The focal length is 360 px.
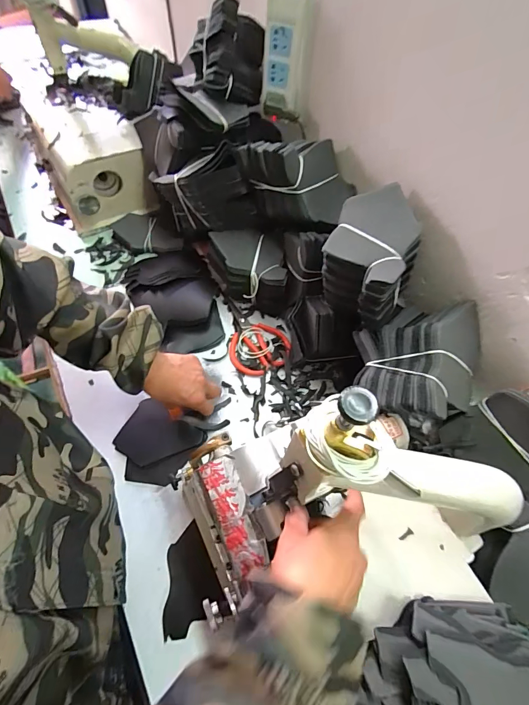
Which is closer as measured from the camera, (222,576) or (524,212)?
(222,576)

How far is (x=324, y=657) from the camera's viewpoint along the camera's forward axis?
23.7 centimetres

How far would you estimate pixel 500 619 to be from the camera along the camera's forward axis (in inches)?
12.83

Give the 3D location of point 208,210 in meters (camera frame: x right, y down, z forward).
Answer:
(-0.094, -0.237, 0.613)

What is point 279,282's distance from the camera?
612mm

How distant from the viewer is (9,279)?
0.34 m

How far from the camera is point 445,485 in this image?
0.981 feet

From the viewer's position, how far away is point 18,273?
346mm

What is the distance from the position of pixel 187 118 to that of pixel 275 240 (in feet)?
0.78

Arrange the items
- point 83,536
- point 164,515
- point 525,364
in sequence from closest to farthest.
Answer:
point 83,536 → point 525,364 → point 164,515

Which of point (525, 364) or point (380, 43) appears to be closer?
point (525, 364)

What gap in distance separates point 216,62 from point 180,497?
66.9cm

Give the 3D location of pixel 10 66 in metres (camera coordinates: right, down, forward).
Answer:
(-0.735, -0.828, 1.056)

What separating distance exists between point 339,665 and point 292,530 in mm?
95

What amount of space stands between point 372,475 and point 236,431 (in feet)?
1.16

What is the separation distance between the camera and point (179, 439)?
550 mm

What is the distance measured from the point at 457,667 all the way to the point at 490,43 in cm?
71.3

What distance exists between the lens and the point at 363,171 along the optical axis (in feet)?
1.95

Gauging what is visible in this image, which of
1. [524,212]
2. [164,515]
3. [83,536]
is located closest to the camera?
[83,536]

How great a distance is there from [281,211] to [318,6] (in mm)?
263

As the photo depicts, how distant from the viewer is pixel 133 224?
0.81m

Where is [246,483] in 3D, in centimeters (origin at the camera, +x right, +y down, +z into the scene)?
(-2.1, 14.5, 39.8)

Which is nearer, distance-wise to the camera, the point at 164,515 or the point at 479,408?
the point at 479,408
